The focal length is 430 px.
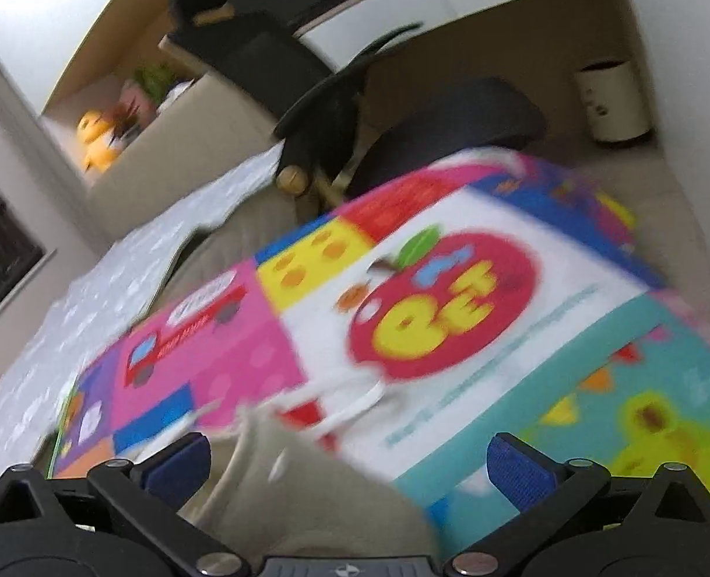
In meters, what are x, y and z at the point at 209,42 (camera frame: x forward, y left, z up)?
(0.680, 0.262, 0.462)

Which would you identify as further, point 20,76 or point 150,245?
point 20,76

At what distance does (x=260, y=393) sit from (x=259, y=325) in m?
0.072

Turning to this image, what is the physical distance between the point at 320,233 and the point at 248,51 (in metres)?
0.563

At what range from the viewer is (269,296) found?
37.3cm

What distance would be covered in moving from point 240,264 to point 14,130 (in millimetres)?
2968

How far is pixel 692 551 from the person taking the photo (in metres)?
0.044

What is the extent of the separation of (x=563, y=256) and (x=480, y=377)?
9.8cm

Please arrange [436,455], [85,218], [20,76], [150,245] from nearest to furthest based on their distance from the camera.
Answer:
[436,455] < [150,245] < [20,76] < [85,218]

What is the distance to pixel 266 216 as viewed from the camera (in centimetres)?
98.6

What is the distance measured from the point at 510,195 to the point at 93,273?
1781mm

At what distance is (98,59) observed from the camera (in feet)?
5.400

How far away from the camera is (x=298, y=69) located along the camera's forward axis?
0.844 metres

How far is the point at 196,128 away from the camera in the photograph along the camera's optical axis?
136.3cm

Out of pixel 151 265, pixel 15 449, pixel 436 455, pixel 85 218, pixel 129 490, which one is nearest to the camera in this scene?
pixel 129 490

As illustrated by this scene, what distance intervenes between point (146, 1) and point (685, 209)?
2064 millimetres

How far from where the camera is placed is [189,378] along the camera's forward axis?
349mm

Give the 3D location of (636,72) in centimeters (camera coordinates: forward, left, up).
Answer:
(105.6, -89.7, 72.5)

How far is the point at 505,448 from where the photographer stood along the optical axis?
4.52 inches

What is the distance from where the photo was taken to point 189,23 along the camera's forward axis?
72.9 centimetres

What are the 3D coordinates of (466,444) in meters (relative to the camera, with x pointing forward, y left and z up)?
(0.183, -0.051, -0.069)

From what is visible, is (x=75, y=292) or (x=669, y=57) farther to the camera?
(x=75, y=292)

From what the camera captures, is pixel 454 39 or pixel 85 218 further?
pixel 85 218
